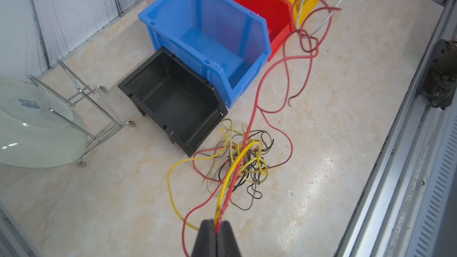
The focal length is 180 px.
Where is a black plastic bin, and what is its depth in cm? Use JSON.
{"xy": [168, 91], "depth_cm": 40.8}
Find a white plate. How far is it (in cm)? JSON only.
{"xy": [2, 125], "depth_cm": 20.9}
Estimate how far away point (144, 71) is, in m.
0.36
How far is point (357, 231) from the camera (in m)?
0.33
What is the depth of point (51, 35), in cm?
39.1
